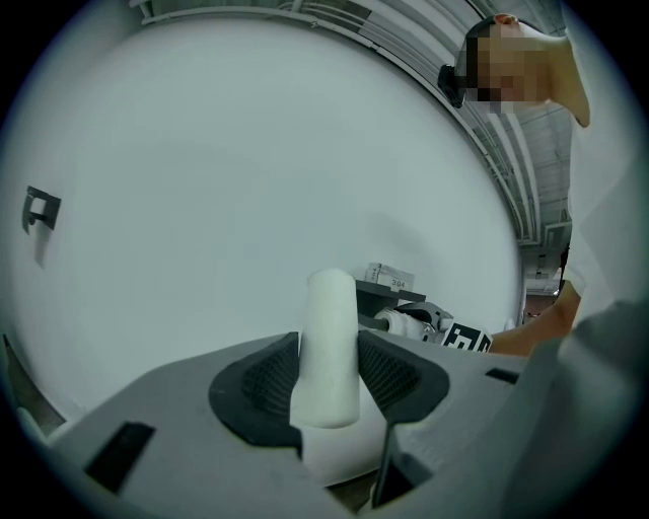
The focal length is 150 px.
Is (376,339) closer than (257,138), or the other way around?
(376,339)

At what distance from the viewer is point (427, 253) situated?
469 mm

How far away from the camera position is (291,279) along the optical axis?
0.315 m

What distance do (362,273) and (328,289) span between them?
27.0 cm

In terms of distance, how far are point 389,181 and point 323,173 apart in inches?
8.55

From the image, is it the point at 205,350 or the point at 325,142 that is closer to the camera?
the point at 205,350

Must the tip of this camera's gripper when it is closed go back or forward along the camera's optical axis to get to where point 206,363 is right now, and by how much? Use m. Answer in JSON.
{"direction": "back", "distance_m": 0.058}

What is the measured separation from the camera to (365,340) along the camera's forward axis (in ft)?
0.326

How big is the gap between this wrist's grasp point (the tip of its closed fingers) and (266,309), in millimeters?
233

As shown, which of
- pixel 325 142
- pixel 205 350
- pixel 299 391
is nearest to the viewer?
pixel 299 391

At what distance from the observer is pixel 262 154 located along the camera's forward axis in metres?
0.298

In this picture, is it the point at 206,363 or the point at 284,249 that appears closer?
the point at 206,363

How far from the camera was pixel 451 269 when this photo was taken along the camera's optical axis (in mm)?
531

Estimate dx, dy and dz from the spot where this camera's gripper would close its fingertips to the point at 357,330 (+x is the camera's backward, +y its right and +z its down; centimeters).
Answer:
(-0.4, 1.7, 0.6)

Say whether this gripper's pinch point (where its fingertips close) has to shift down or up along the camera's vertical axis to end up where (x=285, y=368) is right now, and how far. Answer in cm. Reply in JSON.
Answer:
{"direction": "down", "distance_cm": 1.9}

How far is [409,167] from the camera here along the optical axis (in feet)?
1.530

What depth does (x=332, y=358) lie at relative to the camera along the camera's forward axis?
9.8 centimetres

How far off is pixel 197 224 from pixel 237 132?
0.242m

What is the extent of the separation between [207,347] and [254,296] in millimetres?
156

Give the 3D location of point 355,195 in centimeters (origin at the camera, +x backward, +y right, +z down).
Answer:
(-37.6, 7.6, -16.1)

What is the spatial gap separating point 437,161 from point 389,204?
1.550ft

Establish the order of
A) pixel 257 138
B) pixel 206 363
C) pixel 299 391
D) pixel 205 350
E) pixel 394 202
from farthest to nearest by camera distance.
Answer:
pixel 394 202, pixel 257 138, pixel 205 350, pixel 299 391, pixel 206 363

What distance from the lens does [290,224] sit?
0.318m

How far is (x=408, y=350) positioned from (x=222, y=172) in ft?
1.339

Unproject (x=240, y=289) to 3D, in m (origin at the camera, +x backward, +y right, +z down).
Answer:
(-0.279, -0.170, 0.065)

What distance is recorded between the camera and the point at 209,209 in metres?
0.261

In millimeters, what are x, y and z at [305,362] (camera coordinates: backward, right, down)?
(-100, -15, 79)
